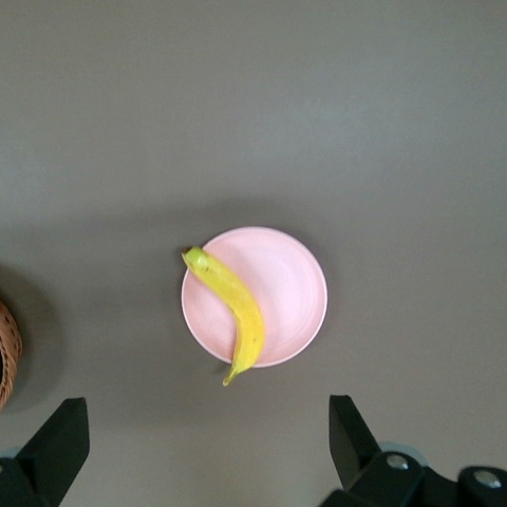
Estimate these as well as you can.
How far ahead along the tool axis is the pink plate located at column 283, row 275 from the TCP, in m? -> 0.400
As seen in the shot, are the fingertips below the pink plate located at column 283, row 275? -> yes
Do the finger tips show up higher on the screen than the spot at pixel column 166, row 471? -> yes
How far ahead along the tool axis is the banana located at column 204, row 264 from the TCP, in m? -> 0.360
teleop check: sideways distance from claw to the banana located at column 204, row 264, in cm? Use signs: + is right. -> -2.6
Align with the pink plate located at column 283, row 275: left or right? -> right
